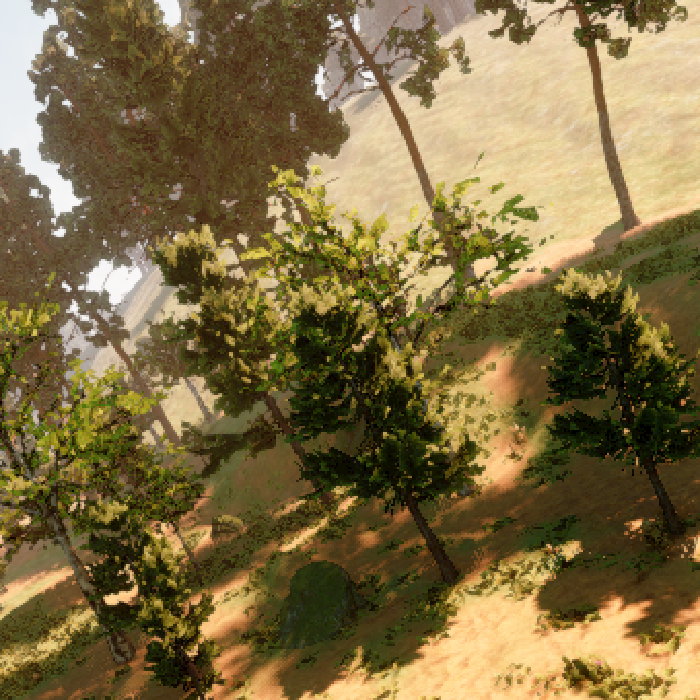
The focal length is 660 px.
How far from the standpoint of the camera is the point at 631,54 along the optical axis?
63.0 metres

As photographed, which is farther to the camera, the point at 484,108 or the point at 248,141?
the point at 484,108

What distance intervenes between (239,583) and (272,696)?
27.7ft

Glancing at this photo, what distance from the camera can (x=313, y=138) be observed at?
46.1 metres

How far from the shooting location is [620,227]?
40.6 m

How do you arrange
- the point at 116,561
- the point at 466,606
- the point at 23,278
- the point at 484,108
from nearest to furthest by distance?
the point at 466,606 < the point at 116,561 < the point at 23,278 < the point at 484,108

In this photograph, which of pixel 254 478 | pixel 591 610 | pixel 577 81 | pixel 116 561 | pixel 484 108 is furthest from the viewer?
pixel 484 108

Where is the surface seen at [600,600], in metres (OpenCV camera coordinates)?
(5.14, 5.30, 13.93)

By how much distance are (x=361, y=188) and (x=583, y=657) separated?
7492 cm

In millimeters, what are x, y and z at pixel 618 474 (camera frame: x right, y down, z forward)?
(7615, 3763, 19969)

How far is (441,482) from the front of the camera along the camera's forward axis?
59.4 ft

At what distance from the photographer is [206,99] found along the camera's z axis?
46.8 metres

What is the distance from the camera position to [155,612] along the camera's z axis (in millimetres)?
15243

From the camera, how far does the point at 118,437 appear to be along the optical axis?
892 inches

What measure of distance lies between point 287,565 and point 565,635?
37.7ft

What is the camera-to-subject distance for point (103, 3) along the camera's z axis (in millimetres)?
46038

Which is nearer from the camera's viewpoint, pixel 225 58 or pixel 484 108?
pixel 225 58

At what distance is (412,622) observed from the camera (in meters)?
16.4

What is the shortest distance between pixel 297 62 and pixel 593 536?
36.3 m

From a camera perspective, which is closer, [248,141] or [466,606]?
[466,606]

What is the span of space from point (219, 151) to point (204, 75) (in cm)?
580

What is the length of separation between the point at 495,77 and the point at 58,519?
7154 cm

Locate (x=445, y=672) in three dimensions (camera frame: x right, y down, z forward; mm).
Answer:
(2029, 6938, 13612)
